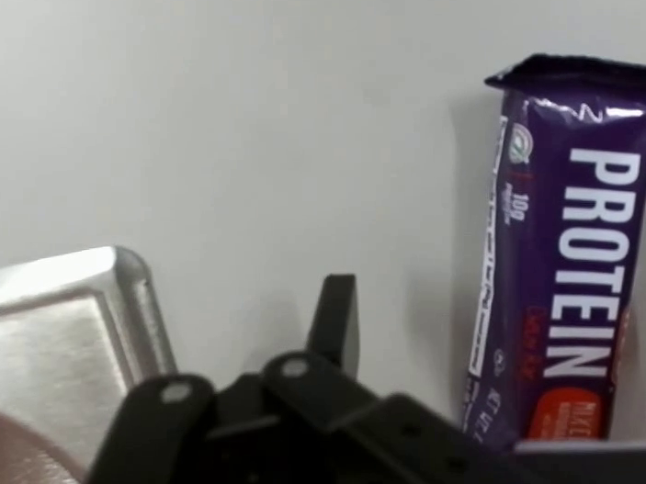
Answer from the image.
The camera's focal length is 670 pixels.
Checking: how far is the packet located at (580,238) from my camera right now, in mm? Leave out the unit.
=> 153
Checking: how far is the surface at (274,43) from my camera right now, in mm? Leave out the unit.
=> 169
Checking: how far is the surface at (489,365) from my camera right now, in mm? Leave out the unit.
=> 175
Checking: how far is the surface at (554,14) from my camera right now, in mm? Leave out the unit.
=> 160
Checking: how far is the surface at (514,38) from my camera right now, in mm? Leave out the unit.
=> 162
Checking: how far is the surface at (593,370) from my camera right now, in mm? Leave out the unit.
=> 160
